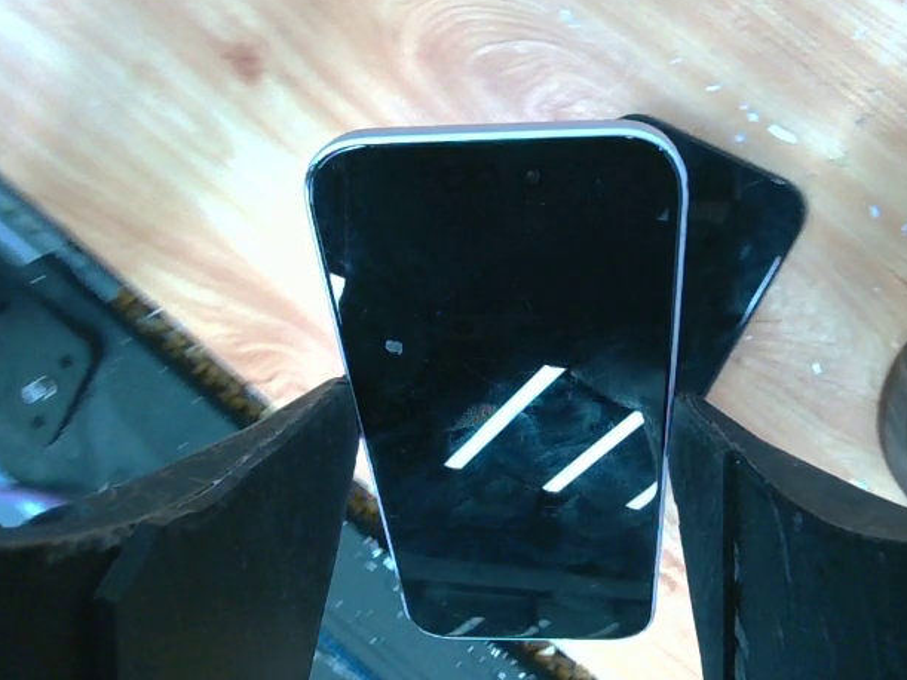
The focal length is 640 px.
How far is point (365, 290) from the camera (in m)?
0.126
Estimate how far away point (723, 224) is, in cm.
20.6
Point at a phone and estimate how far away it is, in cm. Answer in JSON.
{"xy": [499, 230], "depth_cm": 11.9}
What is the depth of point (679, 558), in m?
0.248
